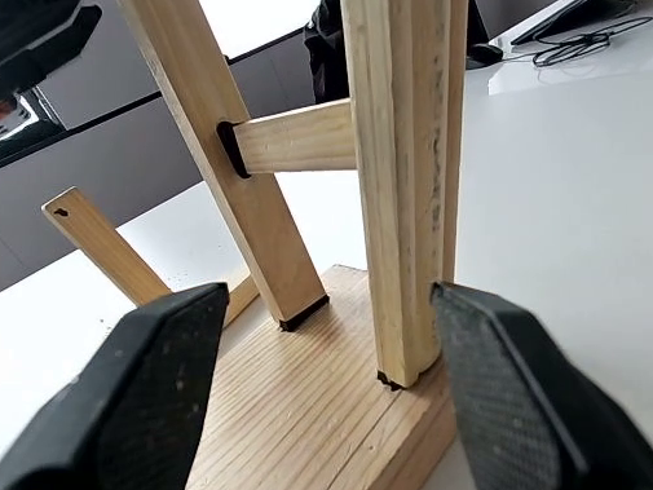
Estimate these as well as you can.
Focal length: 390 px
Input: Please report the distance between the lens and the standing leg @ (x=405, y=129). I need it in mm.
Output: 124 millimetres
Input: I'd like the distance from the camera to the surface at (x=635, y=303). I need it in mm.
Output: 184 millimetres
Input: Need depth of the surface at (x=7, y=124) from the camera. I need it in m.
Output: 0.222 metres
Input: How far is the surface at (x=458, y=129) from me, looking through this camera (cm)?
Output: 13.7 centimetres
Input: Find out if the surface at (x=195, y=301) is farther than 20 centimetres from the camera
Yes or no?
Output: no
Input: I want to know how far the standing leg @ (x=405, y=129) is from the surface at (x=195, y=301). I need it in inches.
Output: 3.2 inches
